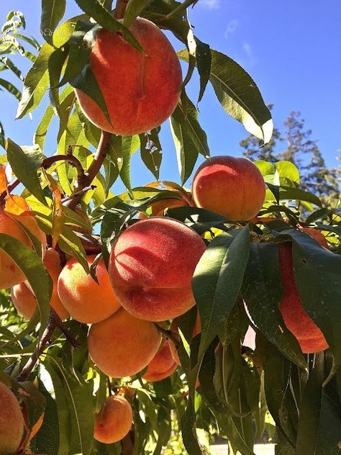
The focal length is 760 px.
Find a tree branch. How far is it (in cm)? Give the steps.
Pixel: (46, 342)
Edge pixels: (18, 380), (62, 322)
Size in the image = sqrt((62 - 18)**2 + (380 - 322)**2) = 73 px
Physical size ~ 5.6 cm
Distance = focal length * physical size / size in the image = 760 * 5.6 / 73 = 58.3 cm
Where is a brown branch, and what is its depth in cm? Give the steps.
Pixel: (91, 170)
Edge pixels: (70, 208), (110, 133)
Size in the image = sqrt((110 - 70)**2 + (208 - 133)**2) = 85 px
Physical size ~ 6.6 cm
Distance = focal length * physical size / size in the image = 760 * 6.6 / 85 = 59.0 cm
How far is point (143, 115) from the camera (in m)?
0.543
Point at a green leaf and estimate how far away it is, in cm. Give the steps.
Pixel: (219, 282)
Edge pixels: (199, 358), (245, 226)
Size in the image = sqrt((245 - 199)**2 + (358 - 226)**2) = 140 px
Physical size ~ 8.3 cm
Distance = focal length * physical size / size in the image = 760 * 8.3 / 140 = 45.1 cm
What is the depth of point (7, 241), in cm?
48.1
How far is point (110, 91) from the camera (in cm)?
52.7
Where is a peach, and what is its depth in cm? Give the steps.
Pixel: (134, 80)
Edge pixels: (119, 133), (148, 21)
Size in the image = sqrt((148 - 119)**2 + (133 - 21)**2) = 116 px
Physical size ~ 8.1 cm
Distance = focal length * physical size / size in the image = 760 * 8.1 / 116 = 53.1 cm
